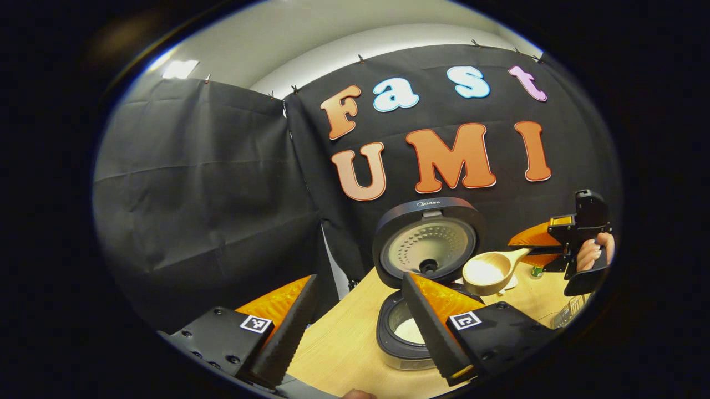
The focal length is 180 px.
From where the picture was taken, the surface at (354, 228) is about 106.6 centimetres away.
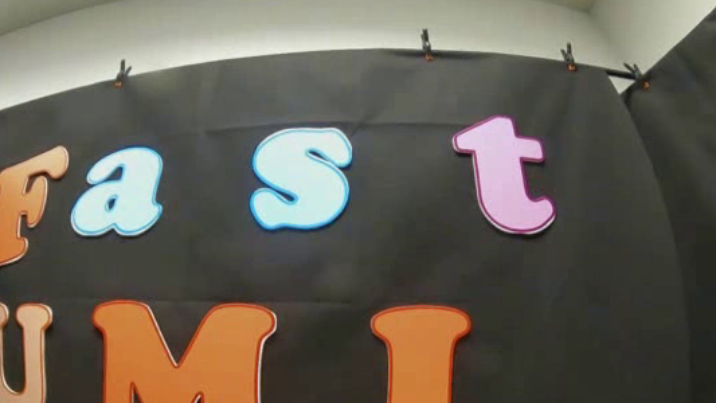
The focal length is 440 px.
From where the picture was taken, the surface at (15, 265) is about 68.1 centimetres away.
